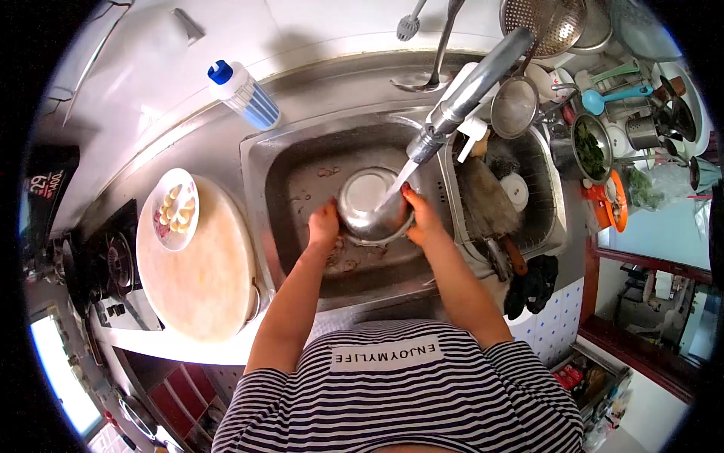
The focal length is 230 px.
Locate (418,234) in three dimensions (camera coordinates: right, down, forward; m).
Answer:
(0.083, -0.003, 0.427)

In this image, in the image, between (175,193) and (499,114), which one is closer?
(499,114)

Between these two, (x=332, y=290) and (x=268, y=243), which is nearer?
(x=268, y=243)

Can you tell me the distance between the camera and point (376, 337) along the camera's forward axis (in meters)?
0.288

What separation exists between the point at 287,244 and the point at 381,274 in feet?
0.889

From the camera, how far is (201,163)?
53.3cm

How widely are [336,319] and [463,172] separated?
0.427m

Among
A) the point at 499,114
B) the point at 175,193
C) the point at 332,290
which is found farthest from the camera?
the point at 332,290

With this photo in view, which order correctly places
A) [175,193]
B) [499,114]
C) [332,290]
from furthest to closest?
[332,290] → [175,193] → [499,114]

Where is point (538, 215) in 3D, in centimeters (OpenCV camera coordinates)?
(42.0, -5.3, 48.2)

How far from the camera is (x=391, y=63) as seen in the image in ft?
1.279

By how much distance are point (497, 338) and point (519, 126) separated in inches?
12.59

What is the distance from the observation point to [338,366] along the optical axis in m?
0.231

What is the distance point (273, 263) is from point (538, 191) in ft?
2.152

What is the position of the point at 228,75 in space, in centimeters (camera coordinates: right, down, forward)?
(-20.3, -22.5, 21.5)

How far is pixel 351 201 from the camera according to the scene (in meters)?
0.440

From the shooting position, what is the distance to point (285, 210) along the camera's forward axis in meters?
0.588

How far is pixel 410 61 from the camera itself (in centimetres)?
38.7

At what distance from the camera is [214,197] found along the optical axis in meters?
0.387

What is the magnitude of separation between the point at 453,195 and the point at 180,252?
0.621m

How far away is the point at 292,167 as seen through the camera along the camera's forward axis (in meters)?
0.570

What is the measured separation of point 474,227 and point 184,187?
656 millimetres
